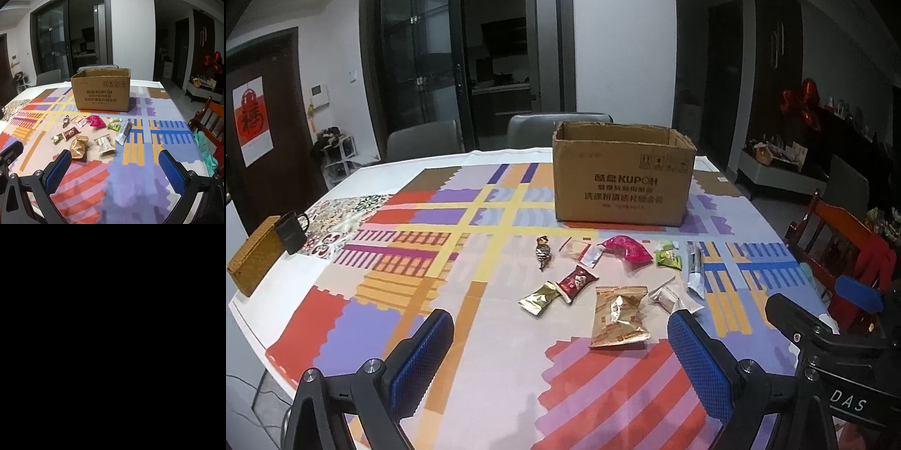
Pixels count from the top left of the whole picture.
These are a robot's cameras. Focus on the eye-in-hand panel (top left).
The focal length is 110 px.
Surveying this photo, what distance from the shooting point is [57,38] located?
1327mm

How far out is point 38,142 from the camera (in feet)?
1.02

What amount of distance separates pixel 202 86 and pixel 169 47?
6.613 ft

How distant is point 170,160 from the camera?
79mm

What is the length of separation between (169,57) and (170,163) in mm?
3857

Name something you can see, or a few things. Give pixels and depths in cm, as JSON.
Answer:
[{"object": "patchwork-patterned cloth", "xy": [139, 181], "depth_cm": 20.4}]

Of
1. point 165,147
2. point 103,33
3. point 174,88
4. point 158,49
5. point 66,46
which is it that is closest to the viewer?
point 165,147

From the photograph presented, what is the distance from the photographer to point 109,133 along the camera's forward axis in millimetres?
315

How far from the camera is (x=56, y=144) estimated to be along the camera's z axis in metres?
0.31

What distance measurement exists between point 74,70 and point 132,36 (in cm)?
112.7

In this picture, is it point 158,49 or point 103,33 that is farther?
point 158,49

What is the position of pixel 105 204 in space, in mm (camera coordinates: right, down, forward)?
(-17, 195, 162)

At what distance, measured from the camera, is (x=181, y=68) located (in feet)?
7.62

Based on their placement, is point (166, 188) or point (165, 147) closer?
point (166, 188)

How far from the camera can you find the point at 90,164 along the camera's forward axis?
250 mm

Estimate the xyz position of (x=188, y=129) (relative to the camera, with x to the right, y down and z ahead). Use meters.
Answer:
(0.291, 0.061, 0.323)

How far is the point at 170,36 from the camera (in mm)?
2473

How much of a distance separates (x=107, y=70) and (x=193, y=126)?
1.767ft
